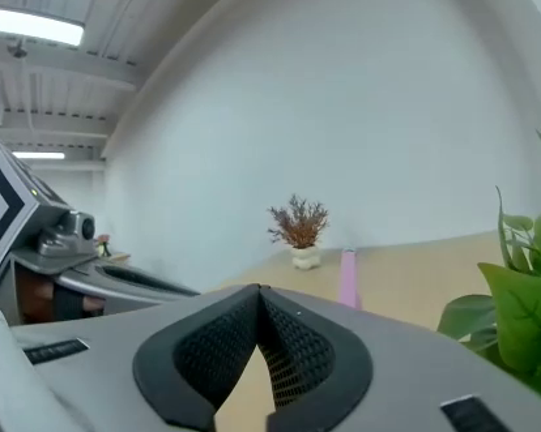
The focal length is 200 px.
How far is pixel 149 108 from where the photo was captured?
194.6 cm

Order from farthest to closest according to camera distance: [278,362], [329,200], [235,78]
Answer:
[235,78] > [329,200] > [278,362]

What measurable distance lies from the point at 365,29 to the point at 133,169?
2937 mm

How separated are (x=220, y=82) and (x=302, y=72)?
27.42 inches

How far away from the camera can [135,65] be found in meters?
1.911

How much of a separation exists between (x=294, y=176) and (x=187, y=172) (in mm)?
1034

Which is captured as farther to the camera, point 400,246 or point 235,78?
point 235,78

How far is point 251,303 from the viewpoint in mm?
104

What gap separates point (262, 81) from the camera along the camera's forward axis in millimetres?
1041

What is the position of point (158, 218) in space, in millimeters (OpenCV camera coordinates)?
(-1233, 58, 2020)

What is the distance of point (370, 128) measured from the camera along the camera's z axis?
2.528ft

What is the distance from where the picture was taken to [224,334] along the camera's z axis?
0.084 metres

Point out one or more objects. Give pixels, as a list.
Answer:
- pink bottle (349, 277)

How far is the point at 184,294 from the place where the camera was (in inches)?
5.37

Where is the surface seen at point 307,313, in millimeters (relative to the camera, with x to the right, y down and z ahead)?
(17, 44, 86)

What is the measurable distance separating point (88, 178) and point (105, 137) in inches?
46.34

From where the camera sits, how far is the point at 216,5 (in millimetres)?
1079

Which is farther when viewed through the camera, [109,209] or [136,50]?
[109,209]
